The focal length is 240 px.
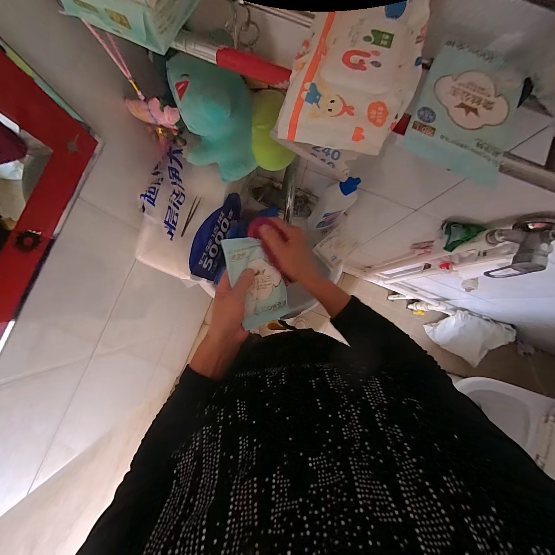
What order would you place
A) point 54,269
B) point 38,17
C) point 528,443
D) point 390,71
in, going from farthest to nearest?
point 528,443 → point 54,269 → point 38,17 → point 390,71

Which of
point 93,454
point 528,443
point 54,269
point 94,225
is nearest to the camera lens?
point 54,269

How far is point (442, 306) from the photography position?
4.017 ft

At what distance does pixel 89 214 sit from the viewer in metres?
0.39

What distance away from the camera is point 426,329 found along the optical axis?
4.801ft

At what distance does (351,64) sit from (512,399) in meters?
1.54

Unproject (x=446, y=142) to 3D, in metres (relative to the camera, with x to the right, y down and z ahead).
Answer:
(0.160, -0.128, 0.228)

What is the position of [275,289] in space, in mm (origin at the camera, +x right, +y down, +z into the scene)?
(-4, 21, 418)

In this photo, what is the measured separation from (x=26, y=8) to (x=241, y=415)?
46.0cm

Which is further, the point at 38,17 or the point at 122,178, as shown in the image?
the point at 122,178

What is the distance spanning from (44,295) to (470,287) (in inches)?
42.02

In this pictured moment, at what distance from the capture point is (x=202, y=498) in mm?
193

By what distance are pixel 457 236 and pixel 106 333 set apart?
2.830 feet

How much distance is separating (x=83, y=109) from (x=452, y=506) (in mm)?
568

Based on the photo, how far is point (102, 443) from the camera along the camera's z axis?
81.0 cm

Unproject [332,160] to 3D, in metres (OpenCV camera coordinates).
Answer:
(0.060, -0.127, 0.262)

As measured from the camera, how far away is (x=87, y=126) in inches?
13.30

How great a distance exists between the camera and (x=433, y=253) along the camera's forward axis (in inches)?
25.79

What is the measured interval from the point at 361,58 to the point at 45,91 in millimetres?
349

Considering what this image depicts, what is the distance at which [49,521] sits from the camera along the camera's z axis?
0.63 m

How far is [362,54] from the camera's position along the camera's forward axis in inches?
8.67

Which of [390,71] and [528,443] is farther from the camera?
[528,443]
